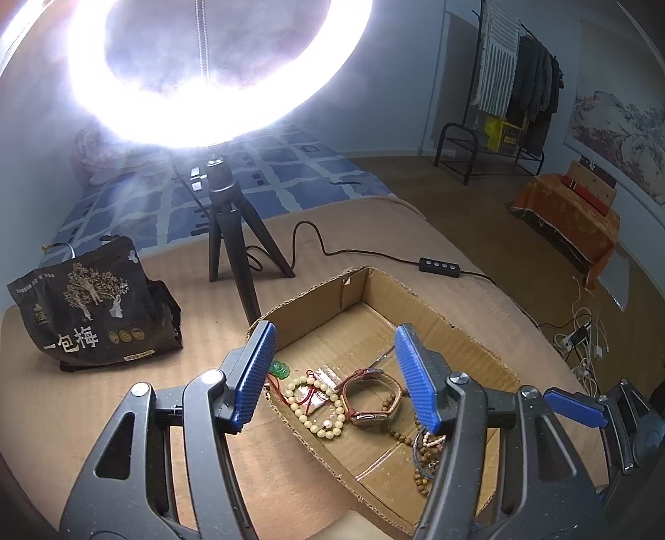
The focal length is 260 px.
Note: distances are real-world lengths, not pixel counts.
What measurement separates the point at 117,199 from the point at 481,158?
266.0 centimetres

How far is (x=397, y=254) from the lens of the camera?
0.418 metres

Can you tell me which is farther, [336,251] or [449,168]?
[449,168]

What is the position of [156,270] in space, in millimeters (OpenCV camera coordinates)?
(-289, 13, 348)

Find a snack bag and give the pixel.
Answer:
(92,308)

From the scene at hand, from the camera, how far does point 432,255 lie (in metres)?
0.424

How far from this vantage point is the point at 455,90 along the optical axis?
161.8 centimetres

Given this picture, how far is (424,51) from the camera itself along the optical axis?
130.1 centimetres

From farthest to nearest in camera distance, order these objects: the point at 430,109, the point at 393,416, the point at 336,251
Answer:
1. the point at 430,109
2. the point at 336,251
3. the point at 393,416

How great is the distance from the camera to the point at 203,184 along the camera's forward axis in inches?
8.20

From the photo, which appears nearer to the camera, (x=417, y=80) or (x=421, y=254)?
(x=421, y=254)

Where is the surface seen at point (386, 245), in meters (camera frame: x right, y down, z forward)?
(0.092, -0.029, 0.433)

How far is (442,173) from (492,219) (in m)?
0.609

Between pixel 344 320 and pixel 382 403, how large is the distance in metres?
0.112

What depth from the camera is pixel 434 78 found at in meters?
1.486

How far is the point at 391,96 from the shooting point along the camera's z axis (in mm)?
1501

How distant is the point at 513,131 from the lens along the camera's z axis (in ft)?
5.037

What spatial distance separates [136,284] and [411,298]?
290 millimetres
